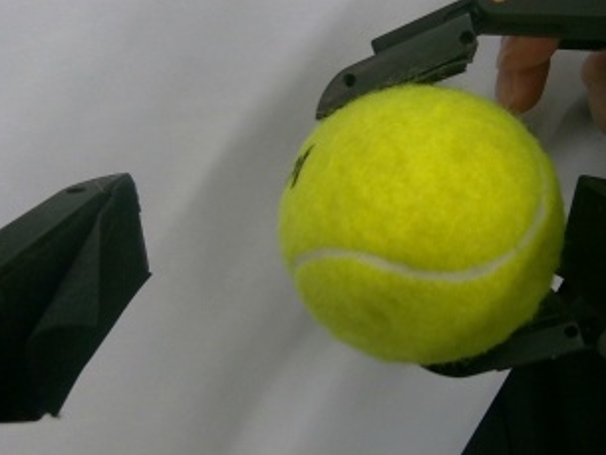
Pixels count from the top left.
Estimate depth: the fuzzy yellow-green tennis ball. [cm] Leave out the unit.
Answer:
7.8
check: width of the fuzzy yellow-green tennis ball < 10 cm? Yes or no?
Answer:
yes
